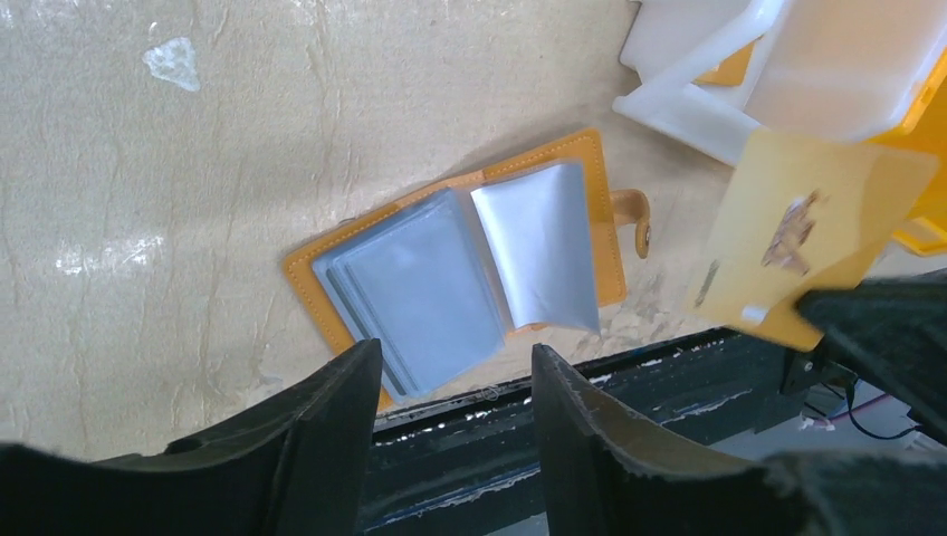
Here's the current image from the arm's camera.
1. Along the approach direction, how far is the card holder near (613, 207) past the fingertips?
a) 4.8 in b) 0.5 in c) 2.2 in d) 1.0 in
a) 4.8 in
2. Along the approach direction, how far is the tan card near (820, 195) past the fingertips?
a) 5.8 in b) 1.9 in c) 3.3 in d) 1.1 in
b) 1.9 in
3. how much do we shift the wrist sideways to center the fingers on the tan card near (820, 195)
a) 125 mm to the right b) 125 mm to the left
a) 125 mm to the right
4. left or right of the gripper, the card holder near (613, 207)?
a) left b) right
b) right
